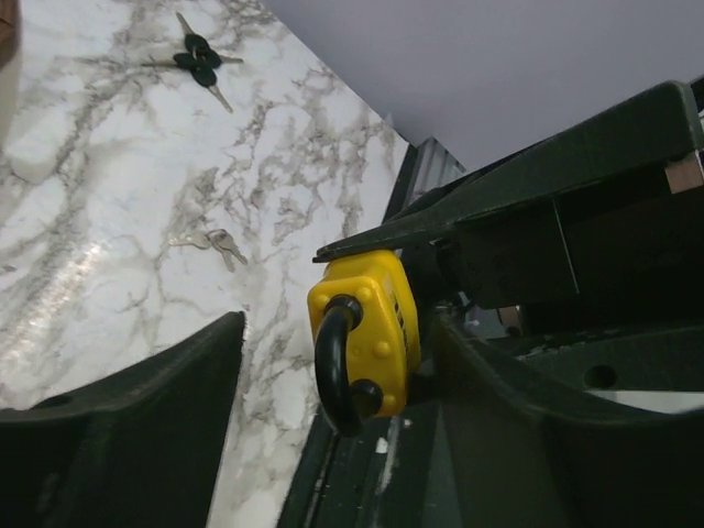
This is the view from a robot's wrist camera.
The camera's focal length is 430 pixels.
Operator: Tell me: the spot at pixel (x=421, y=232) or the spot at pixel (x=558, y=400), which is nearer the camera?
Robot: The spot at pixel (x=558, y=400) is closer.
Operator: What's the depth to the spot at pixel (x=355, y=305)?
Robot: I'd estimate 12.2 centimeters.
Operator: Tell me the distance from the camera to the spot at pixel (x=114, y=88).
Robot: Looks like 40.9 centimeters.
Operator: Is the spot at pixel (x=333, y=219) out past 110 centimeters from the camera?
Robot: No
Operator: distance the spot at pixel (x=421, y=232) and the spot at pixel (x=248, y=136)
Robot: They're about 40.1 centimeters apart.
